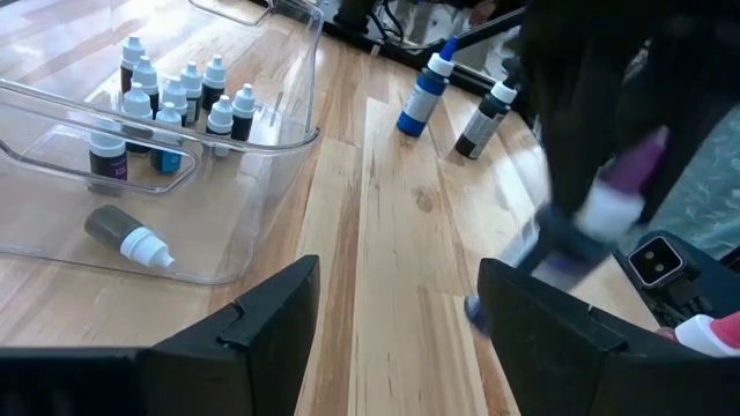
Input: Is 200 millimeters more than the distance from the fingertips to the small white-capped dark dropper bottle near [243, 104]?
Output: no
Input: Quick sanity check: is the white cap near [145, 249] closer than 400 millimeters to the end effector tips?
Output: yes
